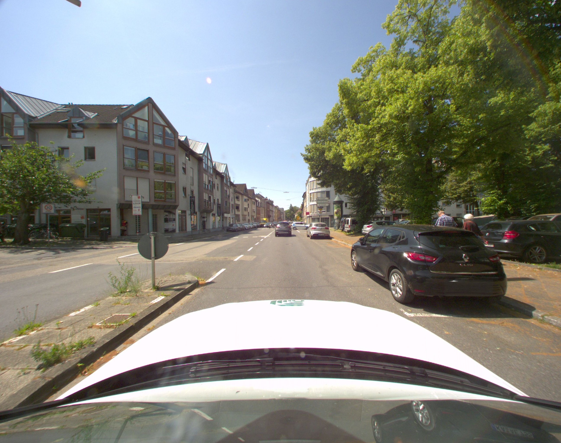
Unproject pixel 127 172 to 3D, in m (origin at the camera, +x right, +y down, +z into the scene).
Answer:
(-14.18, -4.24, 18.97)

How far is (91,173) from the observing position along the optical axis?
19.1m

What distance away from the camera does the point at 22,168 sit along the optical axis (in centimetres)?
1297

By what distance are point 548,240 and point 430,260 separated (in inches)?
265

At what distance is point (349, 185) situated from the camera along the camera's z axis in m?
19.0

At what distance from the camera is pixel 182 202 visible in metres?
24.7

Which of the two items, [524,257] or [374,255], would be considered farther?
[524,257]

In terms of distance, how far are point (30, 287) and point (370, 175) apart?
21.4 m

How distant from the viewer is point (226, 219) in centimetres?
4653

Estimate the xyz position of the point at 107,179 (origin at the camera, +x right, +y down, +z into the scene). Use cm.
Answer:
(-1622, -371, 1920)

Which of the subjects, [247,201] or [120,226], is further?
[247,201]

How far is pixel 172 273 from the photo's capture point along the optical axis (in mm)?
6486

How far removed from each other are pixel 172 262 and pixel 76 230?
49.4ft

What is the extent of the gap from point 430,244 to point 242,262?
6.12 meters

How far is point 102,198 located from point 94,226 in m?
3.39

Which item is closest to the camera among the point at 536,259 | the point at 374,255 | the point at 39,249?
the point at 374,255

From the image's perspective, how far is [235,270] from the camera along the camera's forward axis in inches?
269

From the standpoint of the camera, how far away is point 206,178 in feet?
103

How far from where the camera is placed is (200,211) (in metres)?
30.1

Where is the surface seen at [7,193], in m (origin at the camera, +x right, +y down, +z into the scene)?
(-18.03, -1.69, 13.67)

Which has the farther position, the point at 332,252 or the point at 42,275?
the point at 332,252

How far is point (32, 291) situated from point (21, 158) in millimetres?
13425

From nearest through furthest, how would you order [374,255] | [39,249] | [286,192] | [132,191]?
[374,255]
[39,249]
[132,191]
[286,192]
